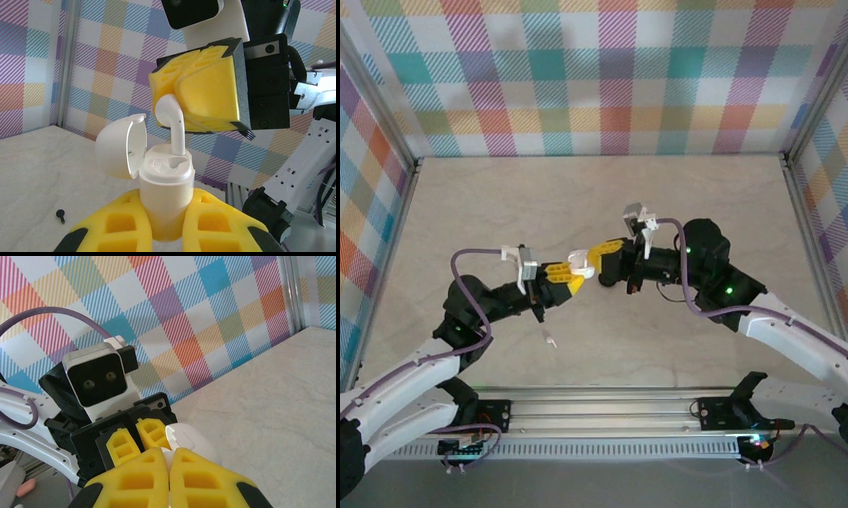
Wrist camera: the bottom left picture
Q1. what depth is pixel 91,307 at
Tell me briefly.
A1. I'd say 59.4 cm.

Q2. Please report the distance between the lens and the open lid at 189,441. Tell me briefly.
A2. 10.7 cm.

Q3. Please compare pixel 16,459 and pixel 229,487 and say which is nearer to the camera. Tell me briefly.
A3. pixel 229,487

